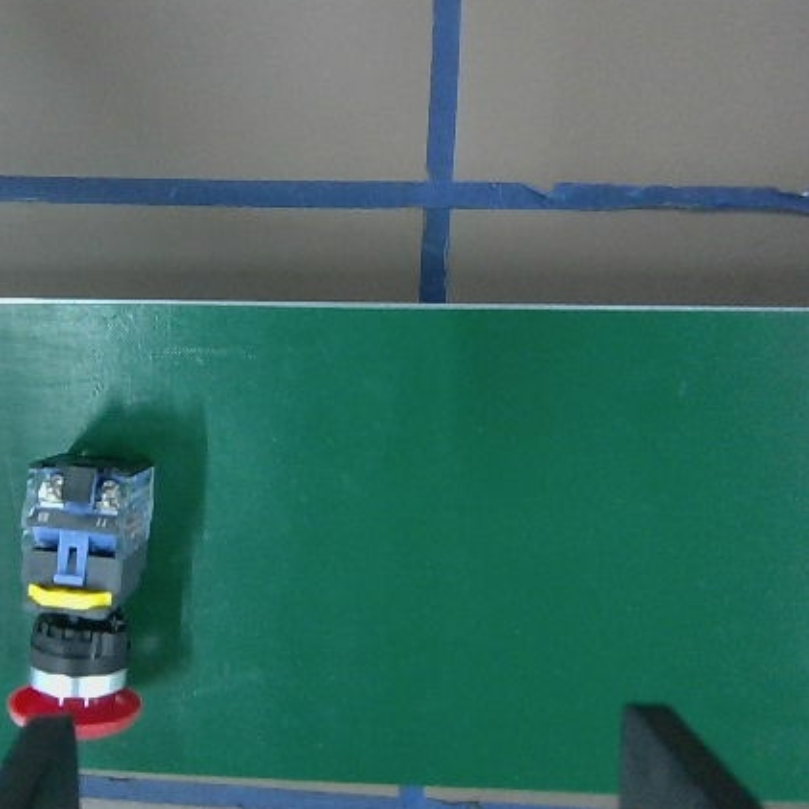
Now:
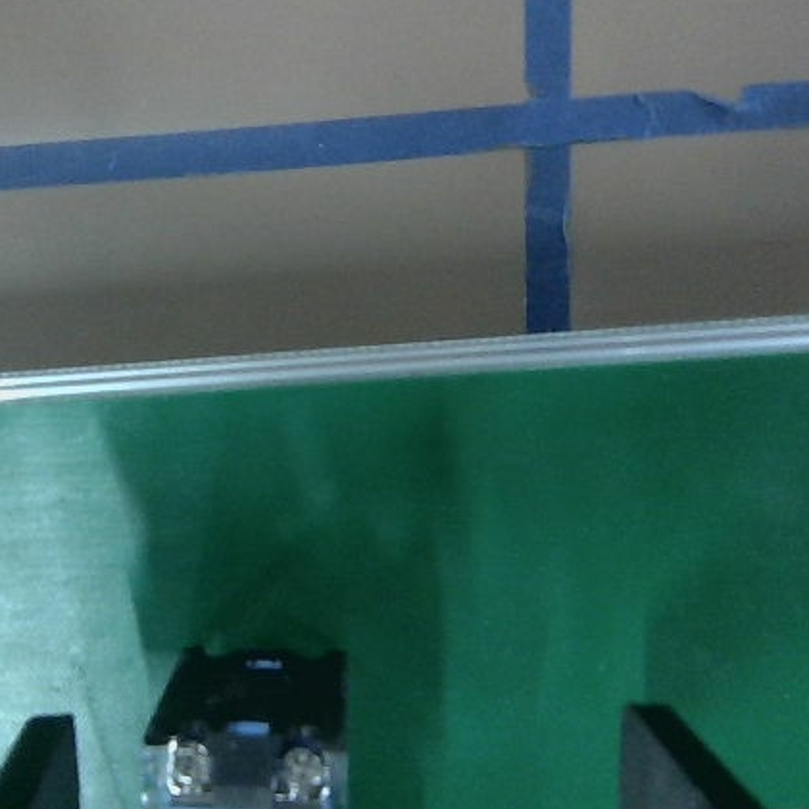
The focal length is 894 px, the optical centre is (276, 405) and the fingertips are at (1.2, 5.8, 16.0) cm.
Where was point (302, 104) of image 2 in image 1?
[292, 171]
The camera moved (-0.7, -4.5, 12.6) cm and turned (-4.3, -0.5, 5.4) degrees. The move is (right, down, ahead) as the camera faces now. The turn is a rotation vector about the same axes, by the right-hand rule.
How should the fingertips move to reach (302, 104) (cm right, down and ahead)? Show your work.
Match in image 1: (292, 171)
Lens distortion: small
Without the rotation = (292, 171) rotated by (4.3, 0.5, -5.4) degrees = (274, 97)
Parallax in x = 274 - 302 = -28 px
Pixels from centre = 274 - 276 = -2 px
Depth = (focal length · move right - pixels from centre · move ahead) / parallax = (894 · (-0.7) - (-2) · 12.6) / (-28) = (-625.8 - (-25.2)) / (-28) = -600.6 / (-28) = 21.4 cm
Right of the camera = (x - centre x) · depth / focal length = (302 - 276) · 21.4 / 894 = 0.6 cm
Down from the camera = (y - centre y) · depth / focal length = (104 - 405) · 21.4 / 894 = -7.2 cm
From the fingertips = (right, down, depth) - fingertips = (0.6, -7.2, 21.4) - (1.2, 5.8, 16.0) = (-0.6, -13.0, 5.4) cm
Would closing now pinch that exact spot? no
